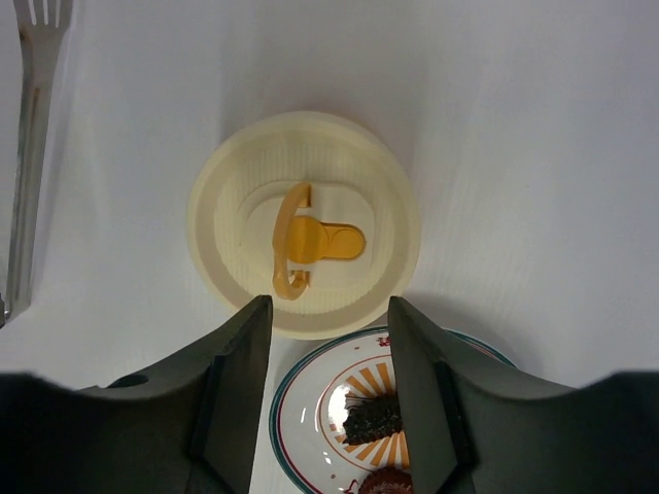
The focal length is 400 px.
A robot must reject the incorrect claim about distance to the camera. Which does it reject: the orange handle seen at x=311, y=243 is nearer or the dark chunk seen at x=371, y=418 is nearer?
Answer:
The dark chunk is nearer
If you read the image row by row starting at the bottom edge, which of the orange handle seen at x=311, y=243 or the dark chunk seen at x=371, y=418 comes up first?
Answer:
The dark chunk
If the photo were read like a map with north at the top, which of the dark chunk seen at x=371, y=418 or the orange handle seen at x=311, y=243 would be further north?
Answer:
The orange handle
